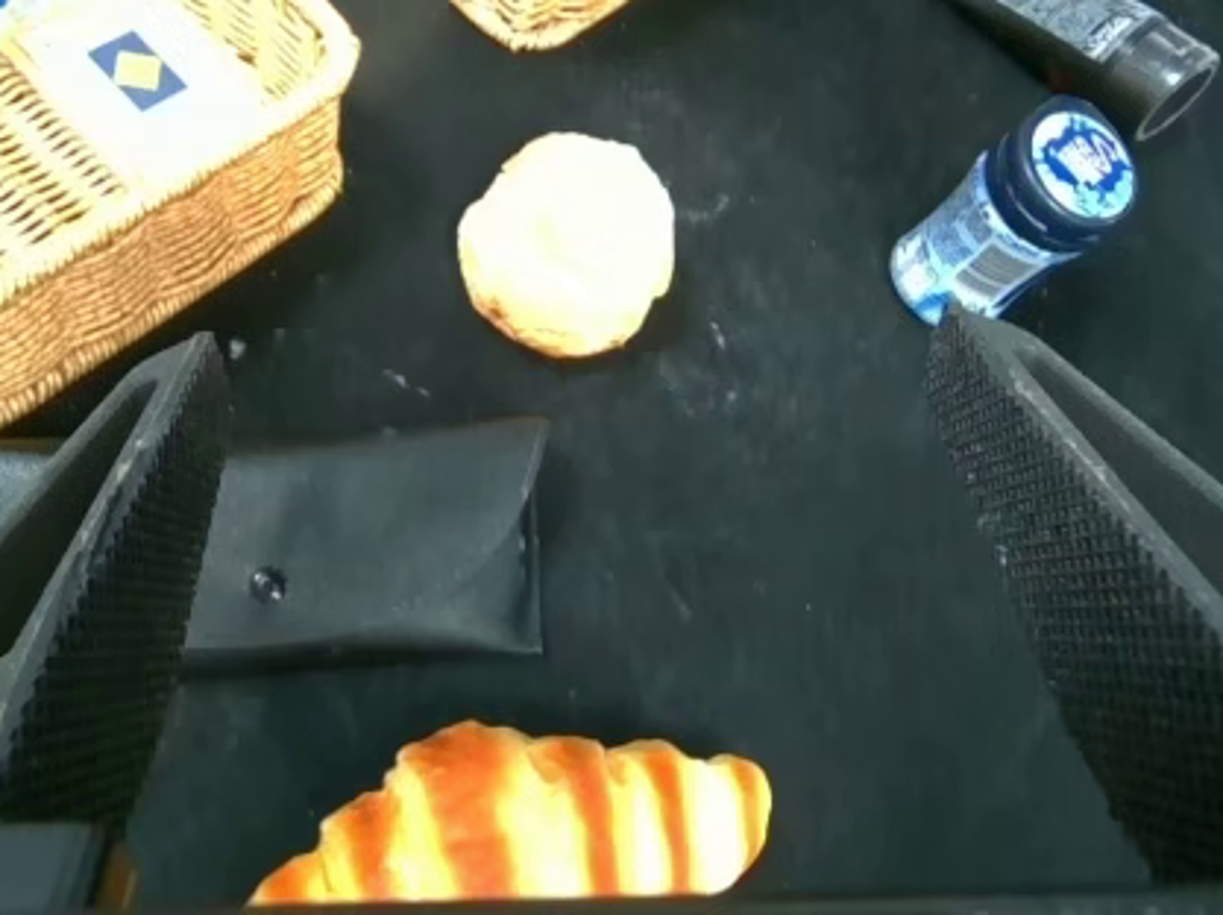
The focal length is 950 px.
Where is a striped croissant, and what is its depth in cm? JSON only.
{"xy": [502, 816], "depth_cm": 23.5}
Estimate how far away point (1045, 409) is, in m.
0.098
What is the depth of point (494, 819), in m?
0.235
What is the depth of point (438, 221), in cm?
36.3
